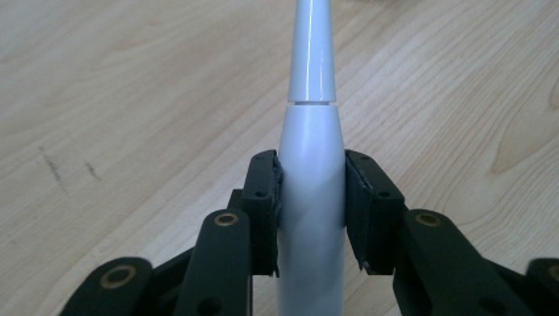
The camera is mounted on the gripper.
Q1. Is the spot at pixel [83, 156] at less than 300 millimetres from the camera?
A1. Yes.

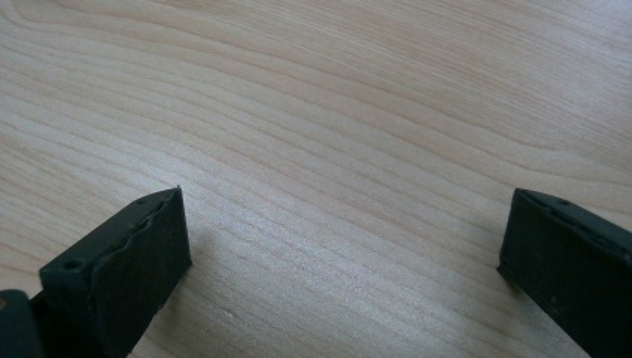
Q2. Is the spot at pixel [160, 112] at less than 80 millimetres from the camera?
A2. No.

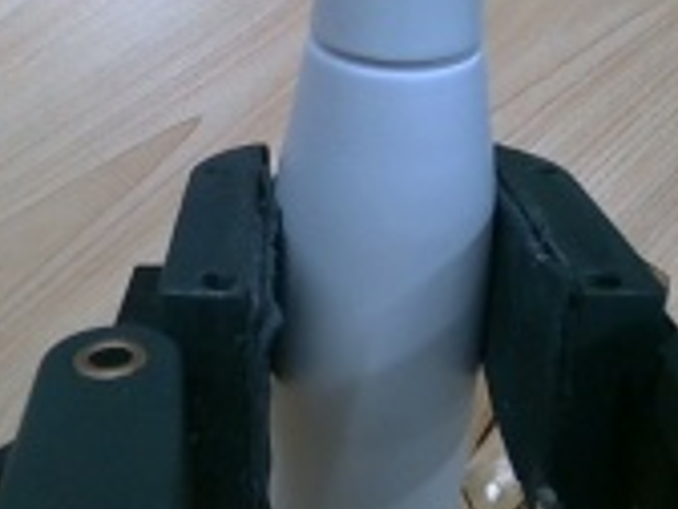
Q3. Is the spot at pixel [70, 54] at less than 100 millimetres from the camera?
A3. No.

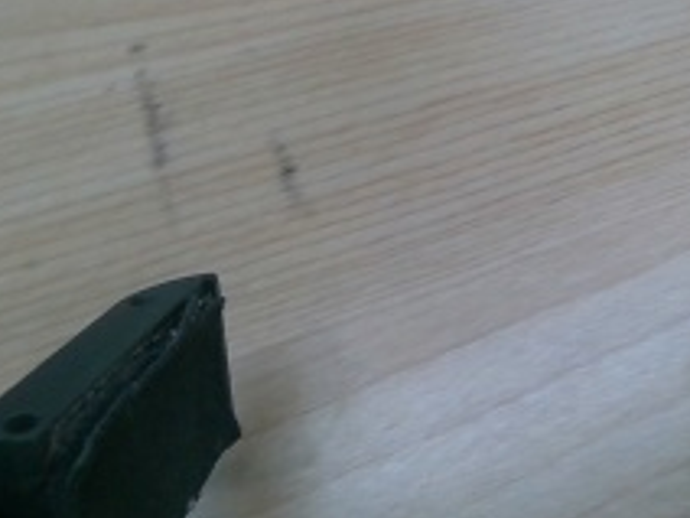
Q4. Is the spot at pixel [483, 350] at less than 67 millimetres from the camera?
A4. No.

